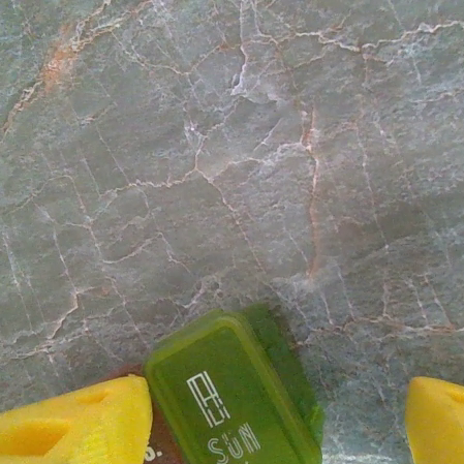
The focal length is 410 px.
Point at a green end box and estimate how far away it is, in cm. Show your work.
Position in the image: (233, 392)
Endpoints: (178, 440), (303, 375)
Apparent span = sqrt((303 - 178)**2 + (440 - 375)**2) = 141 px
Real span ~ 3.5 cm
Depth = focal length * real span / apparent span = 410 * 3.5 / 141 = 10.2 cm
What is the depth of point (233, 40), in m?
0.11
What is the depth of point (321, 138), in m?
0.10
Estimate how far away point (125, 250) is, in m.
0.12
